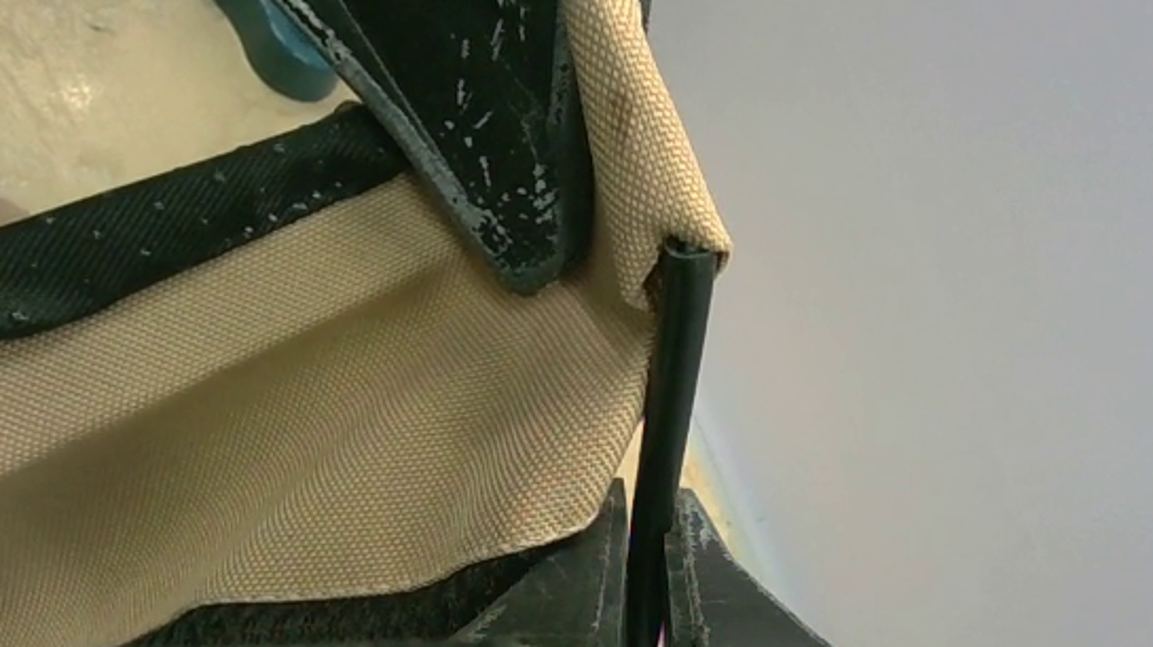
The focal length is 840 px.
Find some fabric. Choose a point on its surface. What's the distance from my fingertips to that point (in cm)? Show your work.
Where the fingertips would meet: pixel (647, 504), depth ≈ 14.9 cm
Fabric: pixel (326, 413), depth ≈ 12.5 cm
Forward = object depth - fingertip depth = 12.5 - 14.9 = -2.4 cm
Right of the fingertips ≈ -4.8 cm
Down from the fingertips ≈ -1.6 cm
Total distance = √(forward² + right² + down²) = √((-2.4)² + (-4.8)² + (-1.6)²) = 5.6 cm
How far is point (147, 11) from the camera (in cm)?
49.1
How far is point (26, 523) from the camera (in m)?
0.12
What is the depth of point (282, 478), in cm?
12.4
